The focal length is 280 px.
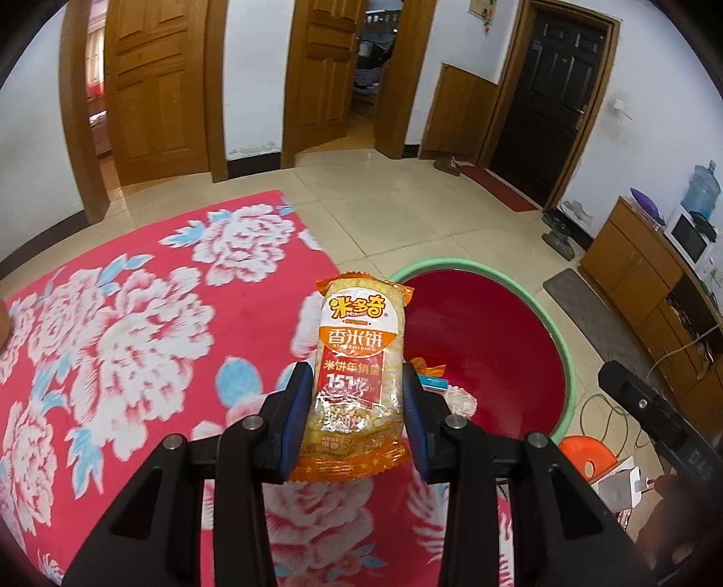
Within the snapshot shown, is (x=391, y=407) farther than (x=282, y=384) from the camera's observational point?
No

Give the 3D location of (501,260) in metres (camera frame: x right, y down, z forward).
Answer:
(0.731, -0.197, 1.289)

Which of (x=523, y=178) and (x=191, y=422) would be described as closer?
(x=191, y=422)

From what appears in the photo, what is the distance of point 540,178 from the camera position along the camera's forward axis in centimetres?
191.7

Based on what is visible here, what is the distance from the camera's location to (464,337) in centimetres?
39.3

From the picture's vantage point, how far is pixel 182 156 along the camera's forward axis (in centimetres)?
138.4

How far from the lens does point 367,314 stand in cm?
12.3

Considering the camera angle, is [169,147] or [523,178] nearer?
[169,147]

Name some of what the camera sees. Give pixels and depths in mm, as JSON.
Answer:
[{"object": "basin", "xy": [567, 361], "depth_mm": 236}, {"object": "red flowered cloth", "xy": [136, 325], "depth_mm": 181}]

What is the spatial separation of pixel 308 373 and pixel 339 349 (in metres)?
0.016

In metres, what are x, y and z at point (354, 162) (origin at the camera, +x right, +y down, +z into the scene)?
(-0.037, -0.980, 1.838)

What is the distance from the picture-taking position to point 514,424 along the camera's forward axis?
11.80 inches

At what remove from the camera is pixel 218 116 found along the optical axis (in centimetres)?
115.2

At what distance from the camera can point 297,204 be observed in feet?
4.434

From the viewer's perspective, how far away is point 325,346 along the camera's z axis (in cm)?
11.4

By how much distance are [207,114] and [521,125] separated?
8.262ft

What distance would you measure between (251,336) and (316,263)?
0.097 metres

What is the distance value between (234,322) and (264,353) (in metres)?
0.039
